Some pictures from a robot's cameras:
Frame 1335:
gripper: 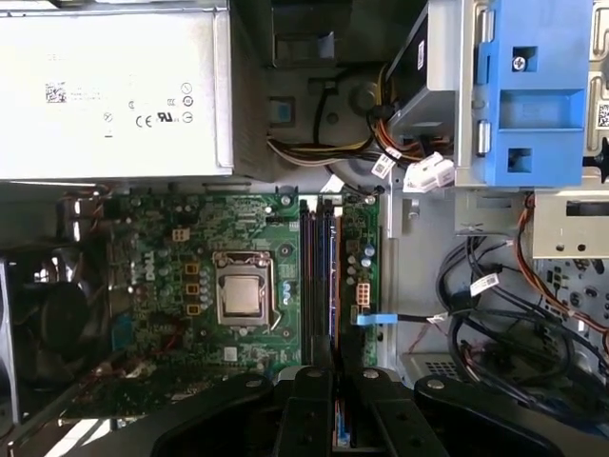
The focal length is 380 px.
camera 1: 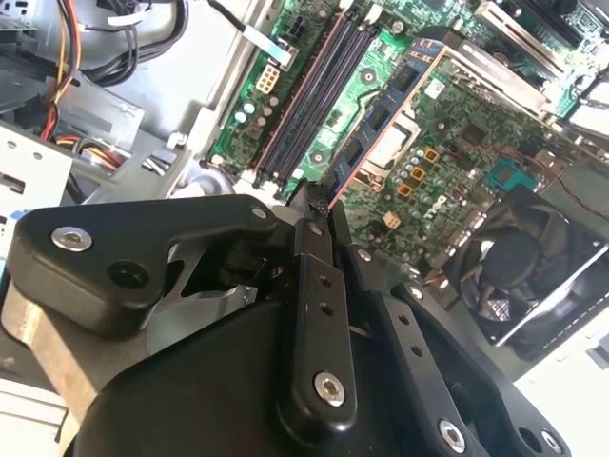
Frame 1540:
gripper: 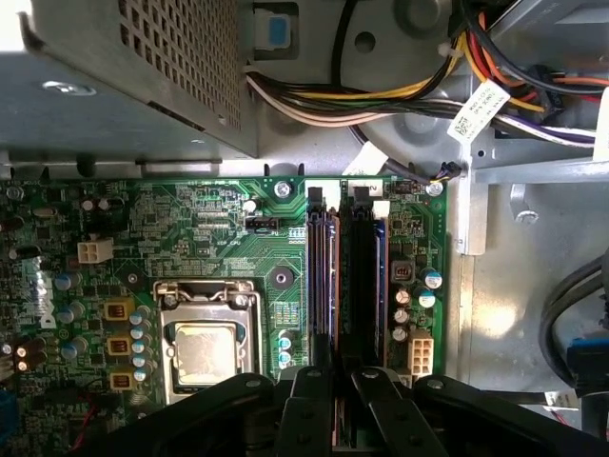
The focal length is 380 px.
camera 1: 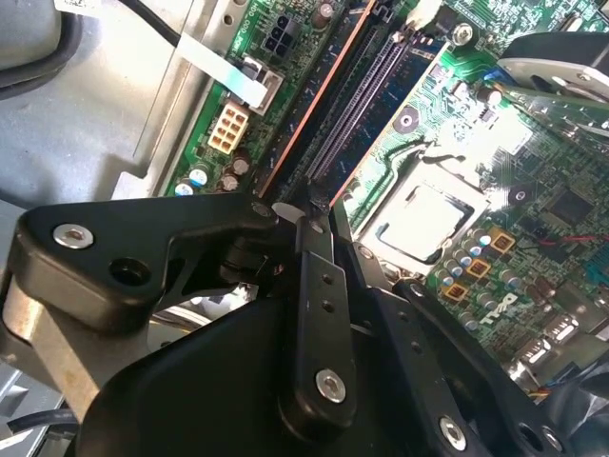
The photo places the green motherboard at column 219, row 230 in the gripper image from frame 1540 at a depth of 18.4 centimeters.
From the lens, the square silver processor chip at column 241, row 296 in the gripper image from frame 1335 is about 32.9 centimeters away.
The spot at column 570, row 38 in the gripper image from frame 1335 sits 15.9 centimeters from the camera.
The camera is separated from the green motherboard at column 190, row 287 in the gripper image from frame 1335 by 33.0 centimeters.
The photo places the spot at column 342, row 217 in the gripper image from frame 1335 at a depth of 31.8 centimeters.
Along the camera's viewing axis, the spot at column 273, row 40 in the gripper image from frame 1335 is 17.8 centimeters out.
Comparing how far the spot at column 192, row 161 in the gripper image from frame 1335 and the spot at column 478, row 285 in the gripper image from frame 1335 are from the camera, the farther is the spot at column 478, row 285 in the gripper image from frame 1335.
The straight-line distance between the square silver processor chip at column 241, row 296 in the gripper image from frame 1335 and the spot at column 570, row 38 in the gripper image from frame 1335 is 27.8 centimeters.
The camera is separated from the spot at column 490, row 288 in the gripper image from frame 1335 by 30.6 centimeters.
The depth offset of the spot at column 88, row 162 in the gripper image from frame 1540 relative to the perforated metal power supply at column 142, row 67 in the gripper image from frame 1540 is 12.6 centimeters.
